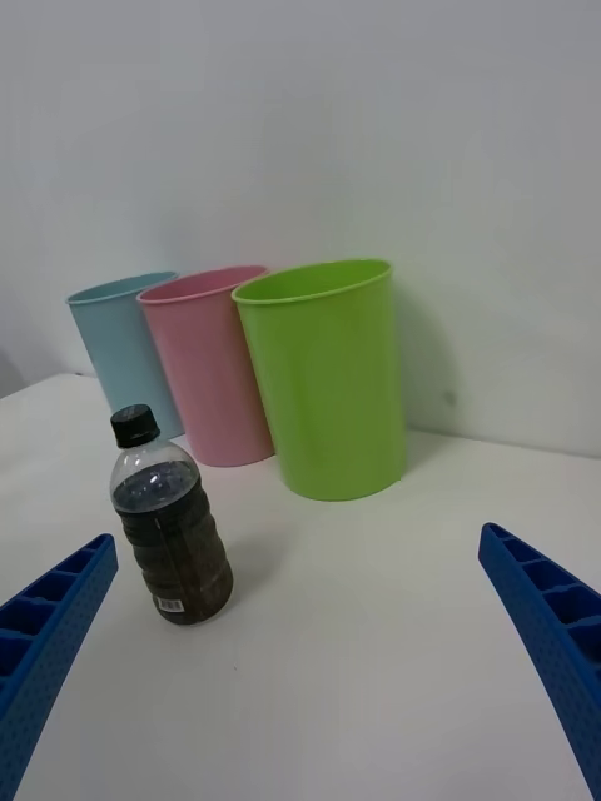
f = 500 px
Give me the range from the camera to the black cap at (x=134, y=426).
around 13.8 inches
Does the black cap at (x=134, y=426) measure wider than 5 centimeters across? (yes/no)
no
